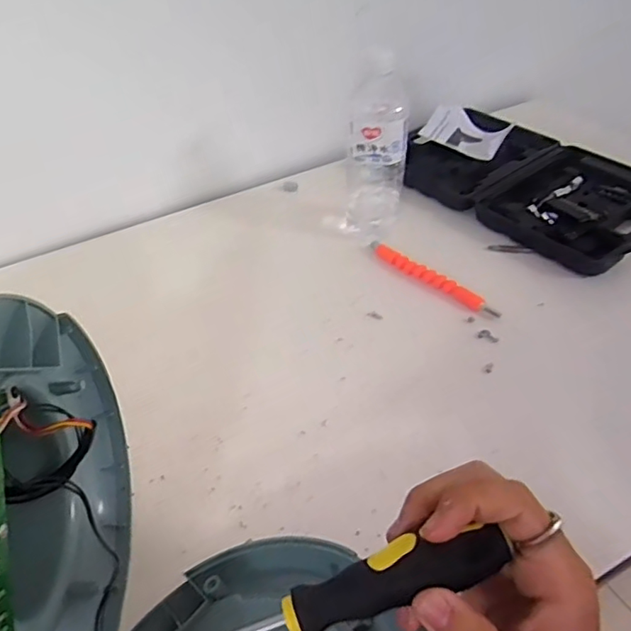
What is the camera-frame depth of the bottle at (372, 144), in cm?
63.9
